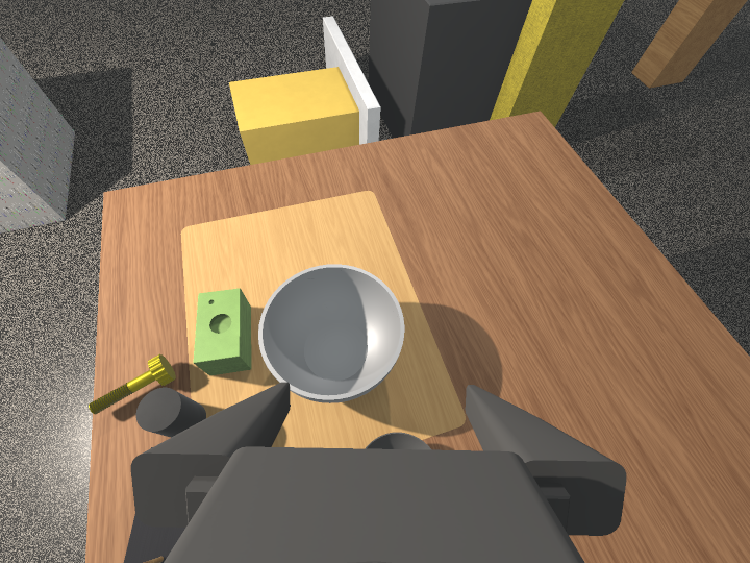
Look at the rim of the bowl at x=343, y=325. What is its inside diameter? 16.3cm
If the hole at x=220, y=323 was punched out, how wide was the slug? 2.7cm
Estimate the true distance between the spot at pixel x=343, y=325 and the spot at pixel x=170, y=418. 23.5cm
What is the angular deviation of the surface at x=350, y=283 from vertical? 13°
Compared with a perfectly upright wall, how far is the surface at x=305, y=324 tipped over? 44°
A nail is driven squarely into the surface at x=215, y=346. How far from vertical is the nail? 0°
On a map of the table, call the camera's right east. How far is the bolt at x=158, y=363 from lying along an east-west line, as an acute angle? 36°
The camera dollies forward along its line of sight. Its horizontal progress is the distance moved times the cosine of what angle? 60°
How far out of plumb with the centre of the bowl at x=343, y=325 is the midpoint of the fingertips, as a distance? 14.0cm
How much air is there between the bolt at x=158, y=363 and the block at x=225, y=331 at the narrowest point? 3.9cm
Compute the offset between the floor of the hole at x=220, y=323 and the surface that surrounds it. 0.7cm
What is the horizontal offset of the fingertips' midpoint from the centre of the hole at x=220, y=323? 23.8cm
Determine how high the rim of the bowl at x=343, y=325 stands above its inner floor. 8.4cm
